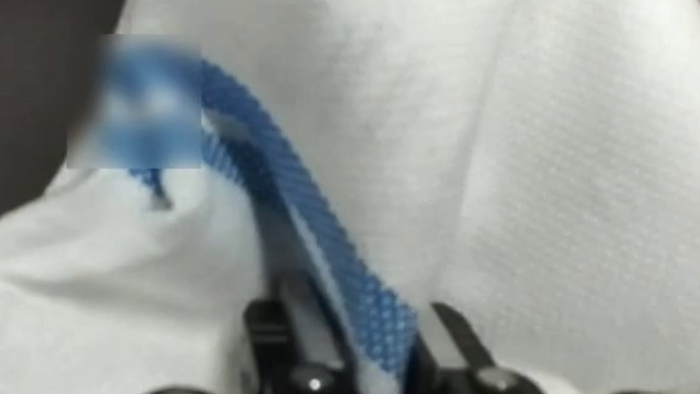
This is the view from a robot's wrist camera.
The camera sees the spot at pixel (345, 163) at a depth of 6.6 inches.
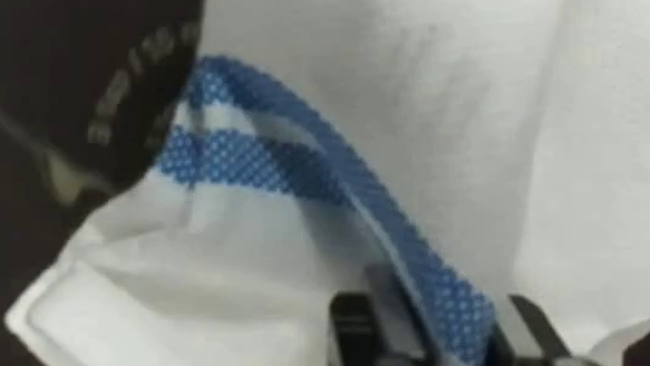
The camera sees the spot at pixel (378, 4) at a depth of 6.4 inches.
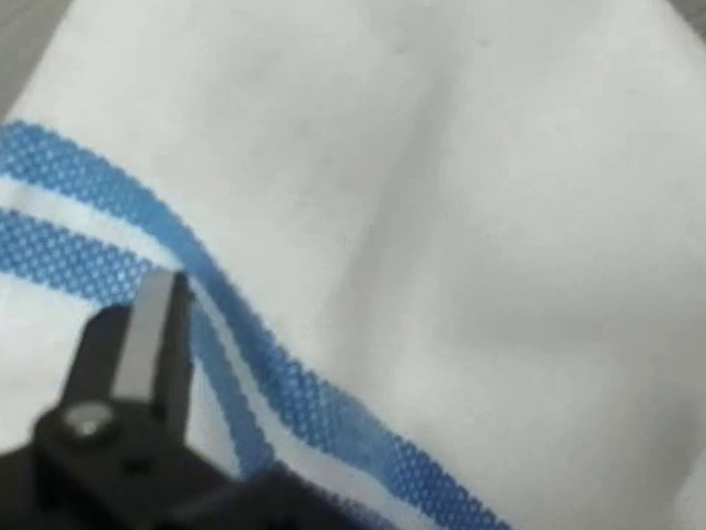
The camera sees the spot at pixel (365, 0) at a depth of 6.2 inches.
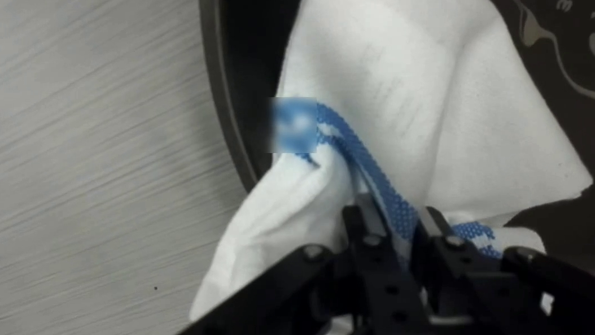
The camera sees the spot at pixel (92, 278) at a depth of 10.3 inches.
